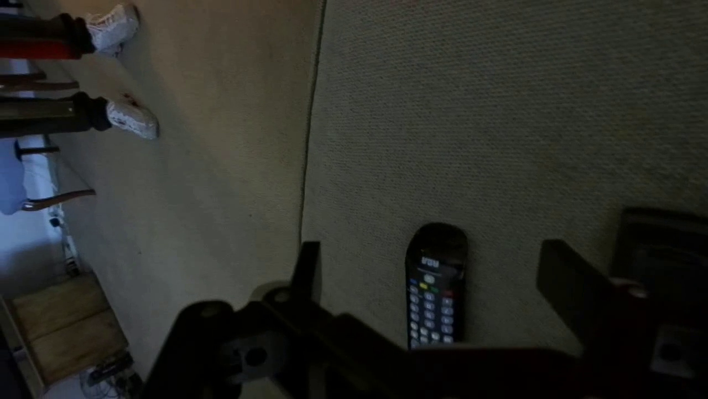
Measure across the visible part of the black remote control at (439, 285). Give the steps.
Real size ~ 4.8 cm
Opposite edges: (405, 285), (466, 285)
Apparent size = 466 - 405 = 61 px
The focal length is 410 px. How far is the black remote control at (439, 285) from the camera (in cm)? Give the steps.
Distance = focal length * real size / apparent size = 410 * 4.8 / 61 = 32.3 cm
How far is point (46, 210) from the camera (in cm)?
287.9
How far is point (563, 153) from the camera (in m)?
0.252
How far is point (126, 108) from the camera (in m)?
1.518
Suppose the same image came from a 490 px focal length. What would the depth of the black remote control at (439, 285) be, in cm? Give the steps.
Distance = focal length * real size / apparent size = 490 * 4.8 / 61 = 38.6 cm
